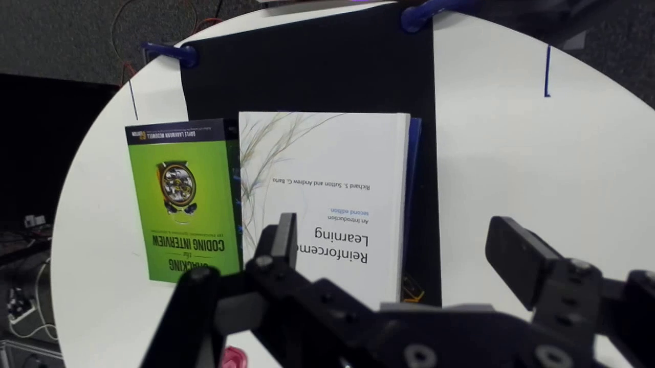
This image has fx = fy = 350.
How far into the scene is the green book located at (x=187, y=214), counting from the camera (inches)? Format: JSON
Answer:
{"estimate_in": 21.1}
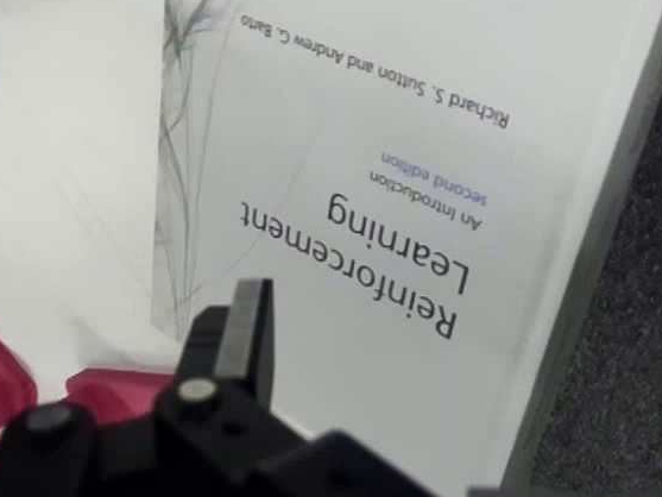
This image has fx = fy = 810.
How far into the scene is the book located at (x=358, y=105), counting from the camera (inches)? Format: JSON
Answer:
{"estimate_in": 10.8}
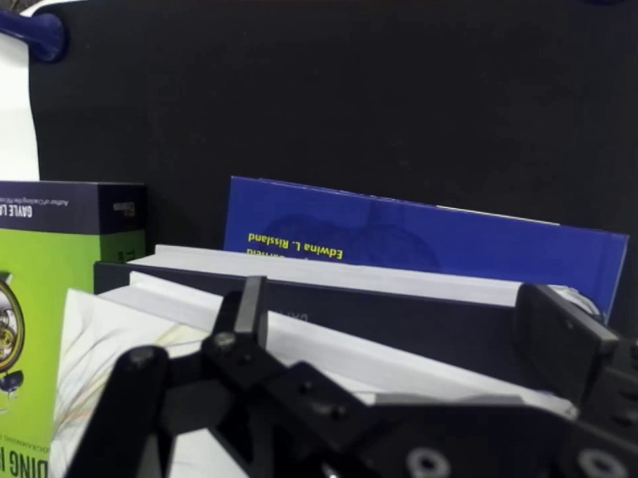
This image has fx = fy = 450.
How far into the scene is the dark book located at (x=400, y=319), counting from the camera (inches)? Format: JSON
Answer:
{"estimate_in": 6.8}
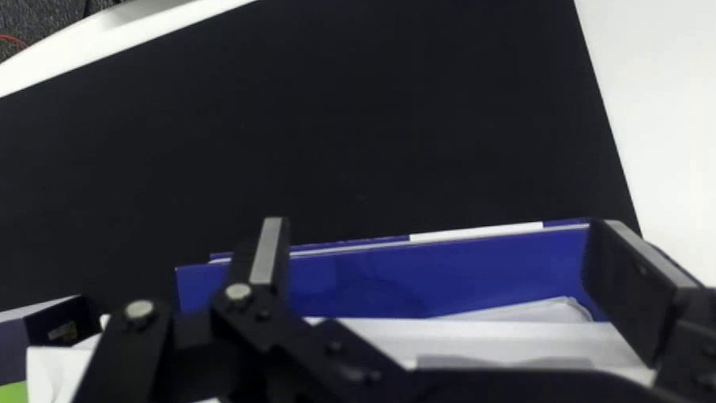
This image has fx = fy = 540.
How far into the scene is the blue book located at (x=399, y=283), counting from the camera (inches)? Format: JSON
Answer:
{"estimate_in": 9.0}
